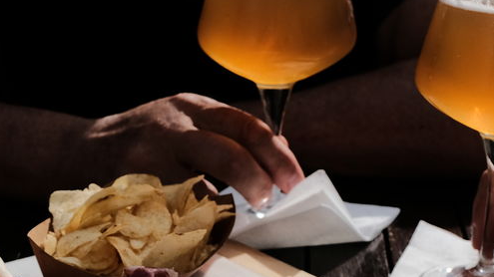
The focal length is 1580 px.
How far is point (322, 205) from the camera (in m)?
0.991
